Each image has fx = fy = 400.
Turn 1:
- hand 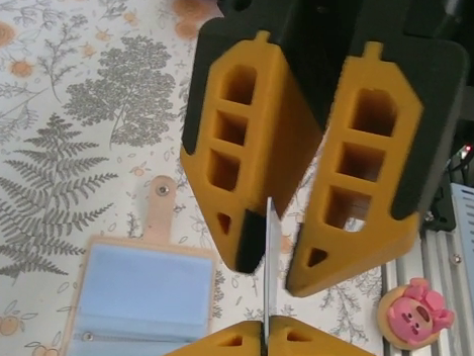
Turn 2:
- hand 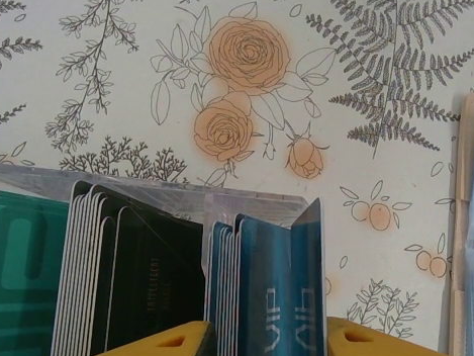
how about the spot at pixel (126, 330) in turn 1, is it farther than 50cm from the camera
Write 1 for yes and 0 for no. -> 0
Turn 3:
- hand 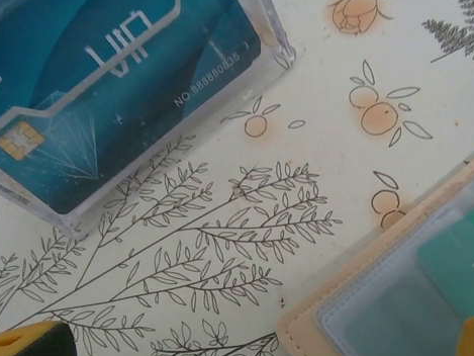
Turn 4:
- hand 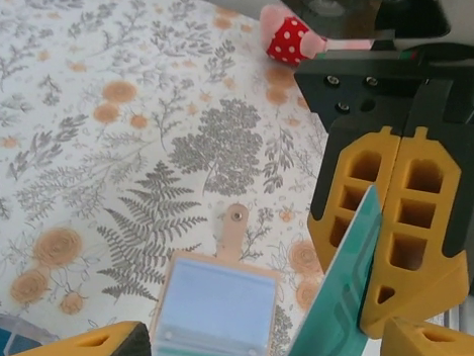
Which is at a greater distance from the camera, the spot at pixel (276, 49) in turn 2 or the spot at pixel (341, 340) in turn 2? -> the spot at pixel (276, 49) in turn 2
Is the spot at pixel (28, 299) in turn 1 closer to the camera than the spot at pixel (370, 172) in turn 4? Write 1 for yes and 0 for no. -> 0
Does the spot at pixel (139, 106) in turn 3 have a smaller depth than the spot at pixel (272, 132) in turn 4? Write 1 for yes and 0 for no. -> 1
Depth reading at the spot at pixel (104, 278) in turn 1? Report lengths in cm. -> approx. 30.1cm
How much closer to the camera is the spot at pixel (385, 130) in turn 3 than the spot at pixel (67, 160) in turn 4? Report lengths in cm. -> 29.4cm
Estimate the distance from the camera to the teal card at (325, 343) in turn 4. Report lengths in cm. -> approx. 10.5cm
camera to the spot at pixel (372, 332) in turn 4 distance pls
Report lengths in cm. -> approx. 12.1cm
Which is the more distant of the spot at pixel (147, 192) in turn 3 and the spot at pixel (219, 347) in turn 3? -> the spot at pixel (147, 192) in turn 3
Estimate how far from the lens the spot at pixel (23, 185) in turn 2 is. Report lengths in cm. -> approx. 10.9cm
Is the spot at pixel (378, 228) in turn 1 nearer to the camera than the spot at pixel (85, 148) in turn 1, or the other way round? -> the spot at pixel (378, 228) in turn 1
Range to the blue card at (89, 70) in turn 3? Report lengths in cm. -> approx. 12.3cm
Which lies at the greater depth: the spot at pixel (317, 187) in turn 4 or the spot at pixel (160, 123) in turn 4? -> the spot at pixel (160, 123) in turn 4
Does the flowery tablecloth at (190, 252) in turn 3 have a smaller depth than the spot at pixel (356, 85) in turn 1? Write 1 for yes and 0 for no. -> 0
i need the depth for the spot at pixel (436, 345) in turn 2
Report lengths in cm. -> approx. 17.3cm
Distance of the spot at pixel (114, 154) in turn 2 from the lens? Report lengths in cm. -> approx. 17.1cm
